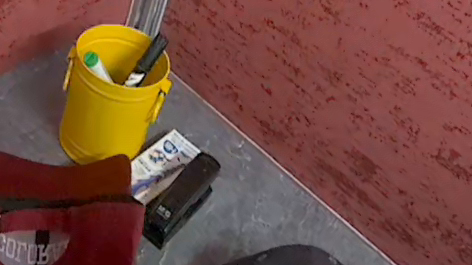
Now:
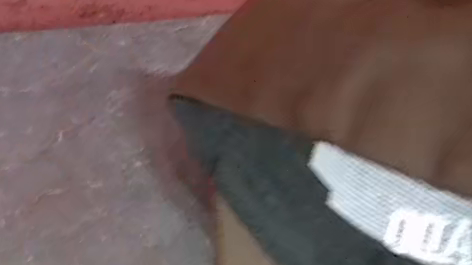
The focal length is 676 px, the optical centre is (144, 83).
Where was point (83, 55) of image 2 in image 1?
out of view
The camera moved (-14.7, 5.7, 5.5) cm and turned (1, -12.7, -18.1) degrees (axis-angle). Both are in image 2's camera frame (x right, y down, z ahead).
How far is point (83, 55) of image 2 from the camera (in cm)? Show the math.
Match in image 1: out of view, so can't triangulate
Estimated depth ≈ 59.2 cm
